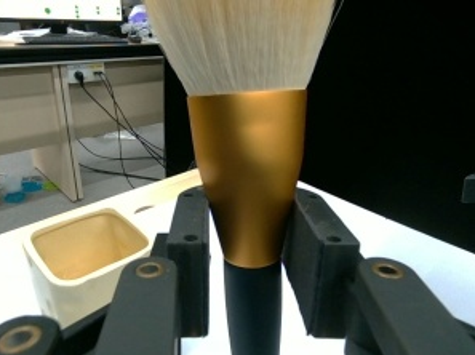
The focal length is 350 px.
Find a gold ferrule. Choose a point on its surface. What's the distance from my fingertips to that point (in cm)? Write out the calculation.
Where the fingertips would meet: at (248, 215), depth: about 11.4 cm
Gold ferrule: at (248, 123), depth: about 8.0 cm
Forward = object depth - fingertip depth = 8.0 - 11.4 = -3.4 cm
Right of the fingertips: about -0.3 cm
Down from the fingertips: about -2.3 cm
Straight-line distance = sqrt(forward^2 + right^2 + down^2) = sqrt((-3.4)^2 + (-0.3)^2 + (-2.3)^2) = 4.1 cm
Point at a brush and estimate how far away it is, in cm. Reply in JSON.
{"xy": [240, 45], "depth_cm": 7.6}
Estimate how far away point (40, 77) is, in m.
1.466
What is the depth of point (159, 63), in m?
1.774
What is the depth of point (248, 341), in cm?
9.8
